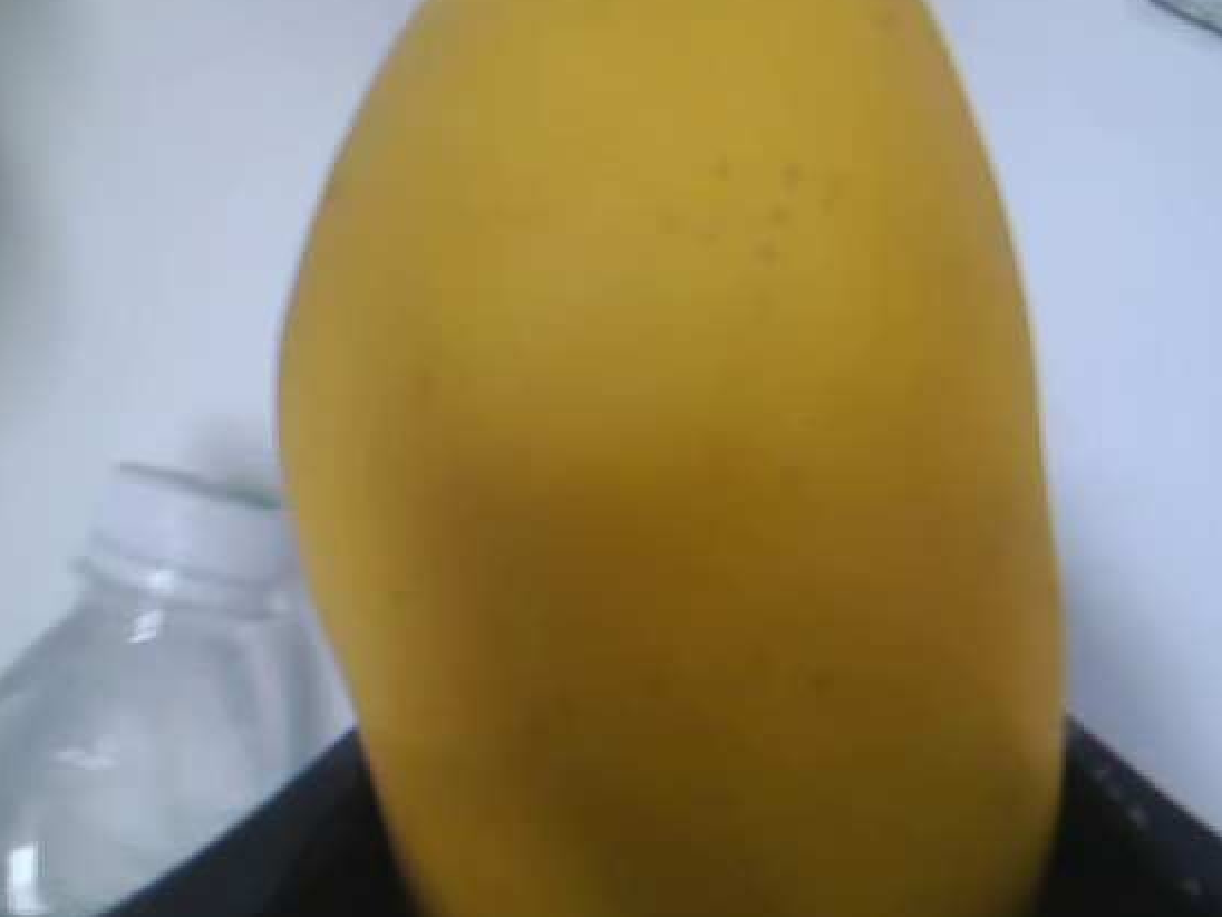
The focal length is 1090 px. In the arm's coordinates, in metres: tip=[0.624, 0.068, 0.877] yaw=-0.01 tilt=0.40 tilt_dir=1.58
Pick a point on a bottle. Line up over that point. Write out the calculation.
Bottle: pixel (134, 732)
Spot straight below the gripper: (716, 804)
Offset right in the picture ≈ -0.115 m
Offset up in the picture ≈ -0.012 m (measured in the arm's xy plane; from this camera angle, the point appears above the landing spot)
Picture right, in the arm's axes = (cos(yaw), sin(yaw)) = (cos(-0.01), sin(-0.01)) = (1.000, -0.010)
Picture up, in the arm's axes = (-sin(yaw), cos(yaw)) = (0.010, 1.000)
Move = offset right * picture right + offset up * picture up = -0.115 * (1.000, -0.010) + (-0.012) * (0.010, 1.000) = (-0.115, -0.011) m
Target = tip + move = (0.624, 0.068) + (-0.115, -0.011) = (0.509, 0.057) m
Distance to move = sqrt((-0.115)^2 + (-0.011)^2) = 0.116 m
Lined up to begin with (within 0.02 m)? 0.116 >= 0.02, so no
